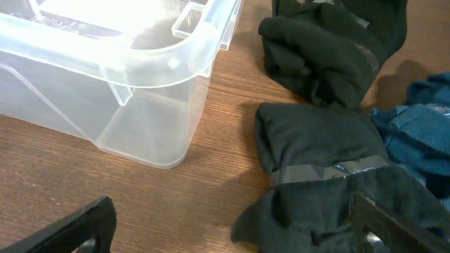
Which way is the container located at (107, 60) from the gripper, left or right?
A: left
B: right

A

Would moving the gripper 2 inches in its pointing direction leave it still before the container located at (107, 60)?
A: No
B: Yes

A

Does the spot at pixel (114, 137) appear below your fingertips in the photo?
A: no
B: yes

A

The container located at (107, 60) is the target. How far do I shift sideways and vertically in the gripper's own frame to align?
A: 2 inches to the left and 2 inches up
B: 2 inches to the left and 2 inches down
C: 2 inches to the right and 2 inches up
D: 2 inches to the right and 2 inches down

A

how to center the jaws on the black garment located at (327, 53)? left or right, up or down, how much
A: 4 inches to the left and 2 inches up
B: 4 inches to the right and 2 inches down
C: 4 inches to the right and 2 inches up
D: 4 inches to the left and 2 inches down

C

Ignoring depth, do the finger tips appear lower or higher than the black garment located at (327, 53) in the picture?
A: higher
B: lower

B

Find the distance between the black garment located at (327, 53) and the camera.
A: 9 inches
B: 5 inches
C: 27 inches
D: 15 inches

A

